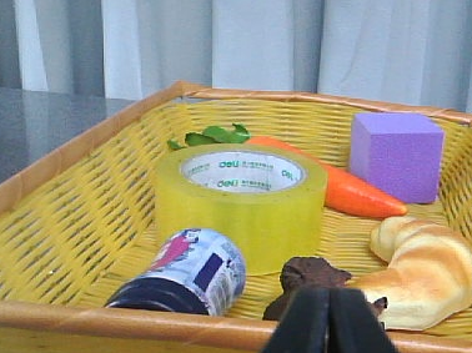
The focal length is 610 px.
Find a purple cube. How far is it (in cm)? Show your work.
Position in the image: (396, 147)
Endpoints: (351, 150), (439, 160)
Size in pixels = sqrt((439 - 351)**2 + (160 - 150)**2) = 89 px
Actual size ~ 7.3 cm
Depth = focal length * actual size / size in pixels = 610 * 7.3 / 89 = 50.0 cm
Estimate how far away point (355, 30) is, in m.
0.699
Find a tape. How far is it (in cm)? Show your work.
Position in the image: (260, 195)
Endpoints: (155, 198), (321, 218)
Size in pixels = sqrt((321 - 155)**2 + (218 - 198)**2) = 167 px
Actual size ~ 10.3 cm
Depth = focal length * actual size / size in pixels = 610 * 10.3 / 167 = 37.6 cm
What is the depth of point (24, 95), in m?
0.710
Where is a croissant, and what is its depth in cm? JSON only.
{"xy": [428, 278], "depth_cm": 31.9}
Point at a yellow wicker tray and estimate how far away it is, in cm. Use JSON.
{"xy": [29, 260], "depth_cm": 29.1}
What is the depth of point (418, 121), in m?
0.497
